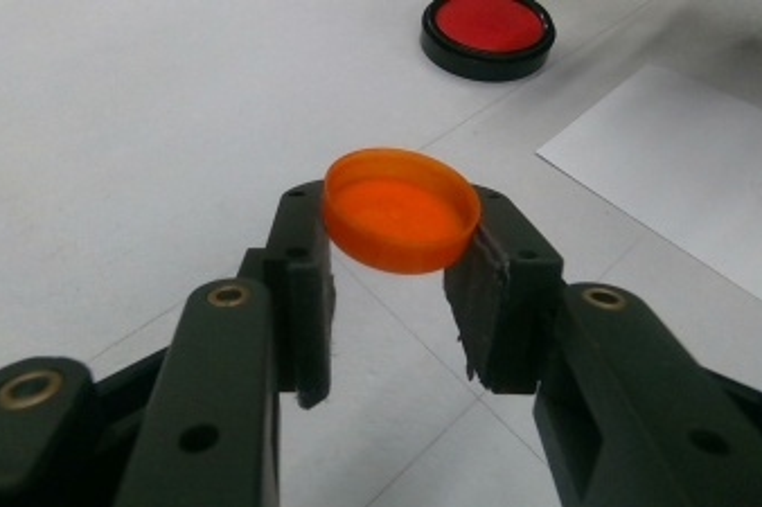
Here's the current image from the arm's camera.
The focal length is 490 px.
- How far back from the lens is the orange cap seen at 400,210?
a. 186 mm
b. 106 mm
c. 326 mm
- b
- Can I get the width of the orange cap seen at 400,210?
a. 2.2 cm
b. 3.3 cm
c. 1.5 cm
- b
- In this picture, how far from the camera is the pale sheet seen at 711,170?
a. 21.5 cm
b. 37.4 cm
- a
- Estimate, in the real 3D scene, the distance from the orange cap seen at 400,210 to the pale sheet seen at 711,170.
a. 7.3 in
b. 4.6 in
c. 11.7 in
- a
